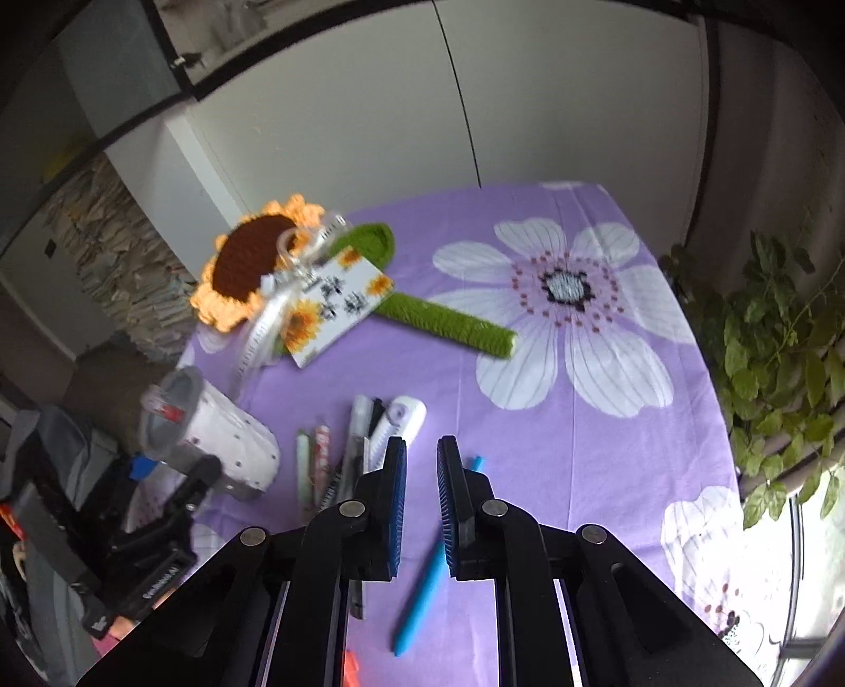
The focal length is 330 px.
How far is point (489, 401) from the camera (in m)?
0.22
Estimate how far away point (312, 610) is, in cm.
4.5
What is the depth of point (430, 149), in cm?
51.9
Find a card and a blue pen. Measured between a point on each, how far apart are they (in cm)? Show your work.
Card: pixel (347, 287), depth ≈ 28.7 cm
Blue pen: pixel (423, 595), depth ≈ 15.7 cm
Difference in the image plane ≈ 21.7 cm
Depth difference = 28.7 - 15.7 = 13.0 cm
Distance = √(difference in the image plane² + depth difference²) = √(21.7² + 13.0²) = 25.3 cm
